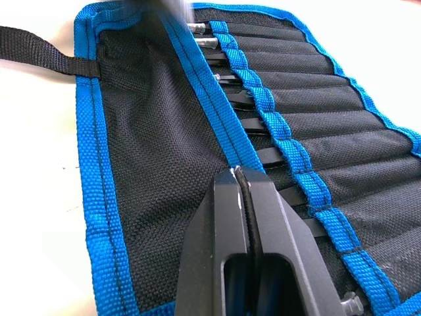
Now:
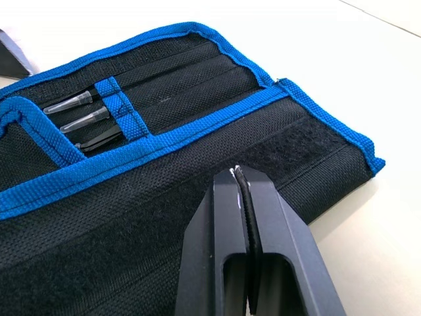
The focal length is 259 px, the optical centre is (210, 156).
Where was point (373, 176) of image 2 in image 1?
out of view
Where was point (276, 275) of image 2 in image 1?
on the gripper
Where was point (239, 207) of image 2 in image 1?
on the gripper
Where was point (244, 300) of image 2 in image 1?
on the gripper
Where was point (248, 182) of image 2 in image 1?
on the gripper
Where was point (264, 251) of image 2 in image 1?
on the gripper
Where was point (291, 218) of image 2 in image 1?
on the gripper
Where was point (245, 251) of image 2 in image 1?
on the gripper
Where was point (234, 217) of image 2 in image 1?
on the gripper
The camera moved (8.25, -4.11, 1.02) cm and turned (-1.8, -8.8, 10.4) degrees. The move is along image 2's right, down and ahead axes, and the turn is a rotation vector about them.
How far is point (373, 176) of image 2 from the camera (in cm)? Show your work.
Same point in image 1: out of view, so can't triangulate
Estimated depth ≈ 12.1 cm
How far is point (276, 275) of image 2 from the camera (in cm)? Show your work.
Same point in image 1: it moves with the camera, so can't triangulate
Estimated depth ≈ 5.6 cm
